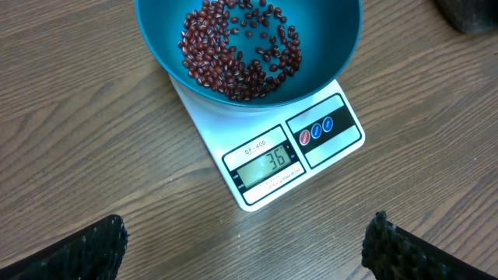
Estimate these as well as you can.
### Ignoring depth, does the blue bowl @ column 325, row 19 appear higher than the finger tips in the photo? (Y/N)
Y

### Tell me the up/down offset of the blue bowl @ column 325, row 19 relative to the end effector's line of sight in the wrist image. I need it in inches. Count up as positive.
2.8

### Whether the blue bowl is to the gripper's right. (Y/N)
Y

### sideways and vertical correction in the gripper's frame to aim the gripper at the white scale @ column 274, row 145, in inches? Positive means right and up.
1.0, -1.6

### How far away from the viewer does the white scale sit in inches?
9.8

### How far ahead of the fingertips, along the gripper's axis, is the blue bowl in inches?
7.1

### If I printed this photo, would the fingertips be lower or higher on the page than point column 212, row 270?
higher

